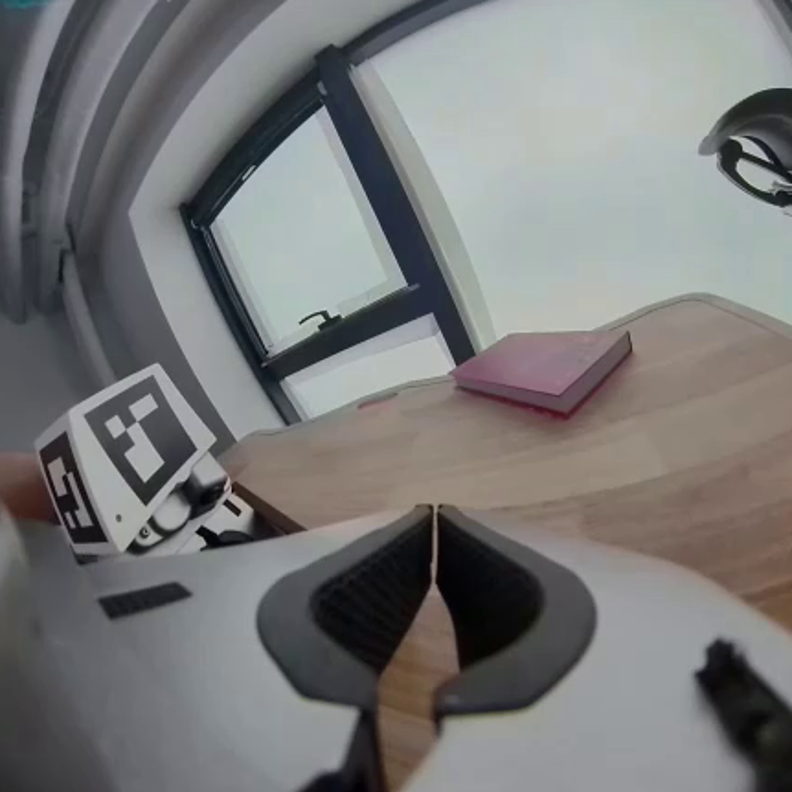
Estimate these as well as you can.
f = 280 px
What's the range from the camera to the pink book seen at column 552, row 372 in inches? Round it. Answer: 13
